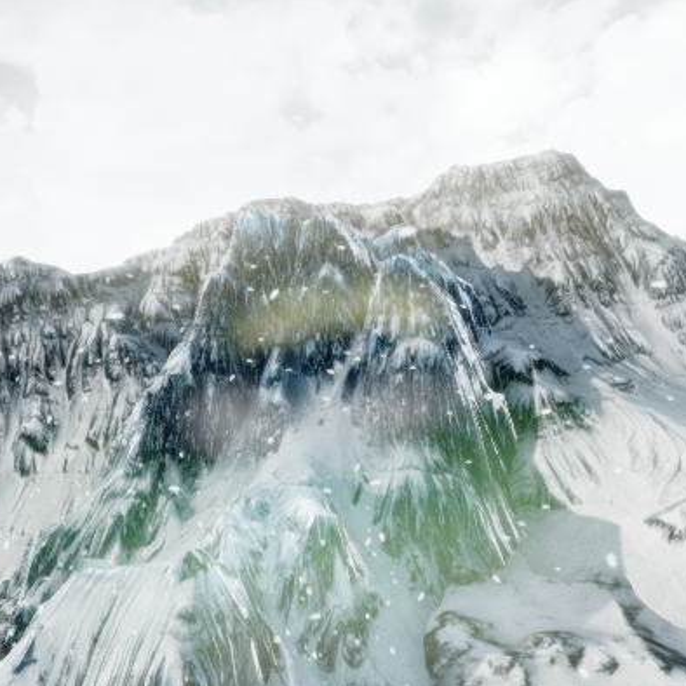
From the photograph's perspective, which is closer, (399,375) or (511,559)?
(511,559)

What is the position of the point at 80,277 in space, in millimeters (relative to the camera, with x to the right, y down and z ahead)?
(-6097, -1508, 12897)

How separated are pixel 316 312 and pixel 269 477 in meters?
3.55

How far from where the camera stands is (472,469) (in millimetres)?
7273

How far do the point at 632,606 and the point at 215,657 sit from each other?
3.96 meters

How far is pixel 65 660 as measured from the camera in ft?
15.0

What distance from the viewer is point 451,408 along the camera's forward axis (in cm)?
773

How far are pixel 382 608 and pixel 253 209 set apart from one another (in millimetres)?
8283

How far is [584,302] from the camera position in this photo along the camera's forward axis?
10570 mm

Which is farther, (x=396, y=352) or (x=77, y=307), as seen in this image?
(x=77, y=307)

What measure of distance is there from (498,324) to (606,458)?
11.4 ft

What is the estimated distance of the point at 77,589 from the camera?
201 inches

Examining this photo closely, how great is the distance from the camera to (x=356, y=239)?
11745 mm

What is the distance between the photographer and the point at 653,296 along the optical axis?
34.5 ft

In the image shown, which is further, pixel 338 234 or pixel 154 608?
pixel 338 234

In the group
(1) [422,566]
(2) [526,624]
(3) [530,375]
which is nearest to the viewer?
(2) [526,624]

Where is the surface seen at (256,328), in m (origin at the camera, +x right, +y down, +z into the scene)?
(-1.50, -0.25, 9.66)

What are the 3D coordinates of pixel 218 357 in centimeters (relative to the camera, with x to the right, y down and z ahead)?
(-203, 25, 904)

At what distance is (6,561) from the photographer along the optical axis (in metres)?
8.51

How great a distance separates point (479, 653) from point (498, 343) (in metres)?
5.65

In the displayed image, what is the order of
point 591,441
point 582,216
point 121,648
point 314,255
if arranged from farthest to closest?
point 582,216
point 314,255
point 591,441
point 121,648

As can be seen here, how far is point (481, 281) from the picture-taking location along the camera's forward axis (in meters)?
11.4

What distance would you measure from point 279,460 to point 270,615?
8.24 feet
